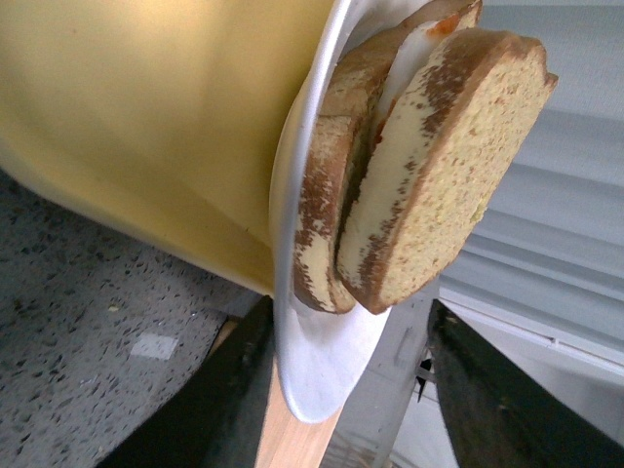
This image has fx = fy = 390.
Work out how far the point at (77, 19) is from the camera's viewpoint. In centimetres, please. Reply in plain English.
The z-distance from the camera to the point at (77, 19) is 6.3 cm.
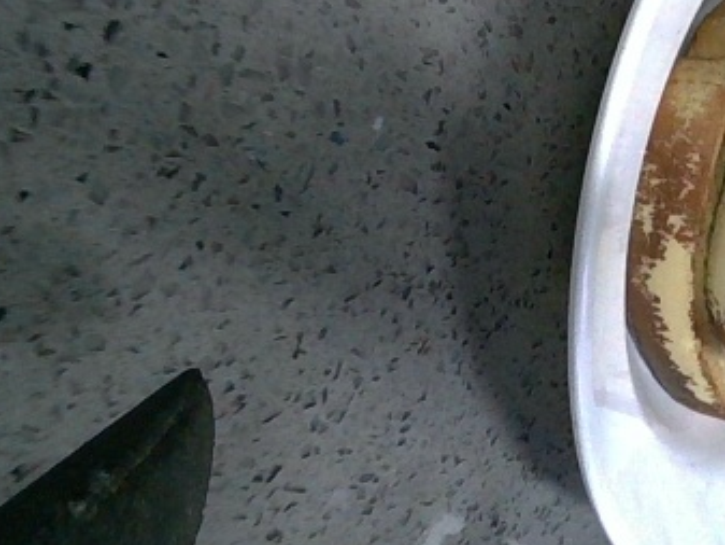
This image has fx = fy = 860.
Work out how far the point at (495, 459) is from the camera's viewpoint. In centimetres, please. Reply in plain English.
The z-distance from the camera to the point at (495, 459) is 18.2 cm.
